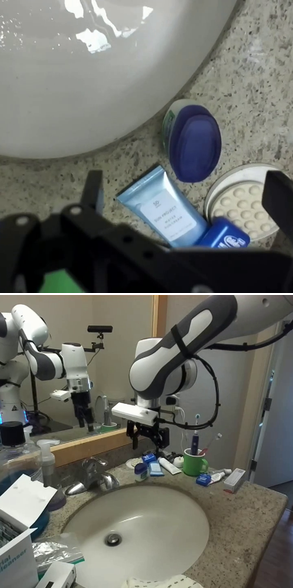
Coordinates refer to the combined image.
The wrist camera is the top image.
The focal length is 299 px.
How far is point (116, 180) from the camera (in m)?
0.274
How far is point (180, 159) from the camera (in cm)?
20.8
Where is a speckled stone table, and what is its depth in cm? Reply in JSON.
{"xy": [26, 191], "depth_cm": 27.6}
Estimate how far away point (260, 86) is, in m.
0.241
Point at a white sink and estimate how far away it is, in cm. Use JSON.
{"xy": [26, 102], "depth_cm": 24.8}
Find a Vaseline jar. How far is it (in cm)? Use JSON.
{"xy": [195, 143], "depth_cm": 20.2}
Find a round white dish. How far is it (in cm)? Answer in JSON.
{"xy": [241, 175], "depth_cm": 26.9}
